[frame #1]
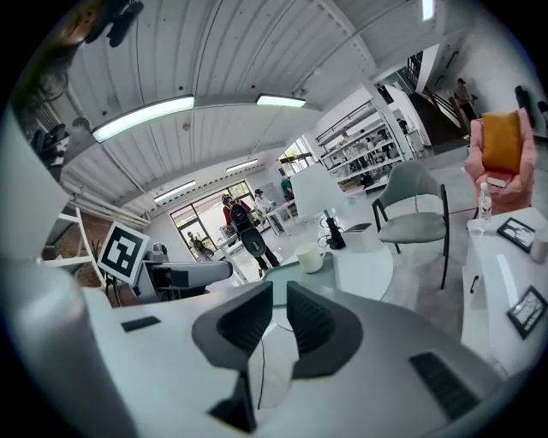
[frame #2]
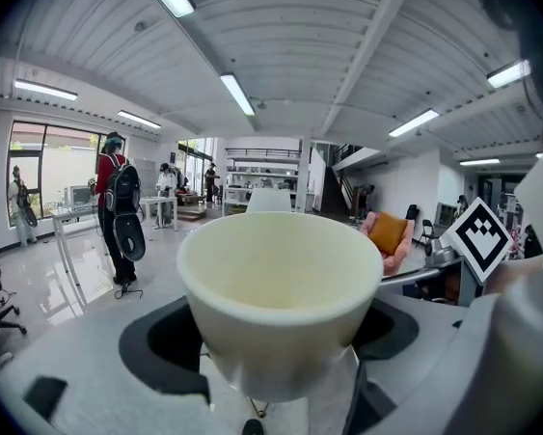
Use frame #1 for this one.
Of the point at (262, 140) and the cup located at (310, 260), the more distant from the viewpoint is the point at (262, 140).
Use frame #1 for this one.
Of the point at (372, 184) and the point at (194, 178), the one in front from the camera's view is the point at (372, 184).
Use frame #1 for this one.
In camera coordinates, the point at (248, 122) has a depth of 2.45 meters.
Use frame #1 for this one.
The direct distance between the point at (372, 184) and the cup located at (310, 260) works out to 3.45 meters.
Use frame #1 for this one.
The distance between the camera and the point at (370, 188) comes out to 2.74 meters.
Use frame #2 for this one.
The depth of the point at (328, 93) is 2.05 meters.
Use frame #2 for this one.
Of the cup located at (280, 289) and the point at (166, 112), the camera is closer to the cup located at (280, 289).
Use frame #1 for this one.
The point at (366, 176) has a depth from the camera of 2.92 meters.
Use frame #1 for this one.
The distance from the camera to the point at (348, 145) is 2.74 meters.
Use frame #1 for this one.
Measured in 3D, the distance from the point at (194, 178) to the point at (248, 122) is 2.22 meters.
